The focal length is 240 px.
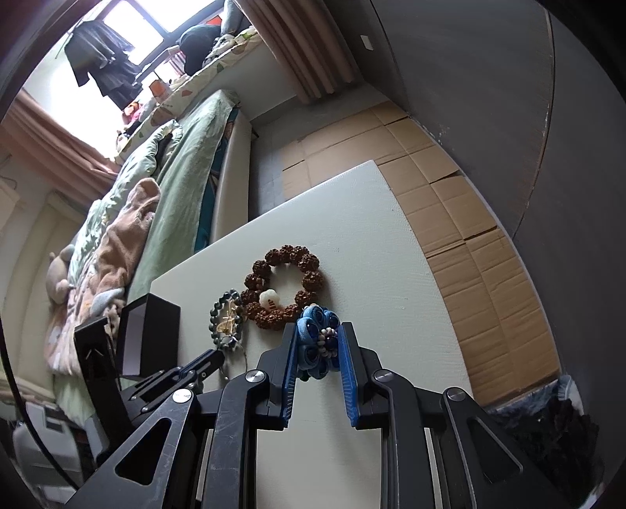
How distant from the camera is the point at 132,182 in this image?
65.5 centimetres

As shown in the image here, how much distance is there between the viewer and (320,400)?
181 mm

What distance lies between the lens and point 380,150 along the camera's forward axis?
90.0 centimetres

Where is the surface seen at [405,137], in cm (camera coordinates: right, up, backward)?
(38.2, 56.4, -87.0)

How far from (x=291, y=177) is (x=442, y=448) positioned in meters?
1.14

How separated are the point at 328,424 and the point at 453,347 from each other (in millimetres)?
115

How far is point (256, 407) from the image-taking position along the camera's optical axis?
67 millimetres

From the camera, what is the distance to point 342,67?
3.647 feet

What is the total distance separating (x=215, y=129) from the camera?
87.9 cm

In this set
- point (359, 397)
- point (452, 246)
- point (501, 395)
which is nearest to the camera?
point (359, 397)

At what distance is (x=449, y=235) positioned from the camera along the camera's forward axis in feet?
2.06

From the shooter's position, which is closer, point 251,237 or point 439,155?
point 251,237

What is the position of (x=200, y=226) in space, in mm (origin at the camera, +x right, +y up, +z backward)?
(-338, 125, -638)

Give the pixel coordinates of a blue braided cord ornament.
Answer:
[313,345]

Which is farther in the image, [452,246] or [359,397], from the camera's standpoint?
[452,246]

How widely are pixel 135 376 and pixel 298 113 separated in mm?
1646

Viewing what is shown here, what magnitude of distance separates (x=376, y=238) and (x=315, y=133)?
1.18 m

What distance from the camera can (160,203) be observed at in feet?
1.83
